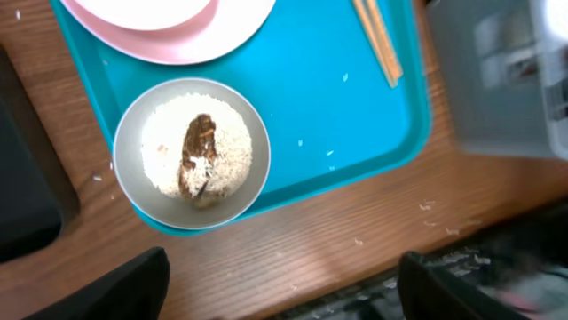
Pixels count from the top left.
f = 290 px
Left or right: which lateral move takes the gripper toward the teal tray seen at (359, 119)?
Right
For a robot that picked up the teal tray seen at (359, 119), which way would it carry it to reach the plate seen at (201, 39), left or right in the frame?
Left
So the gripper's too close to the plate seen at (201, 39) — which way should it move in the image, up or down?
Down
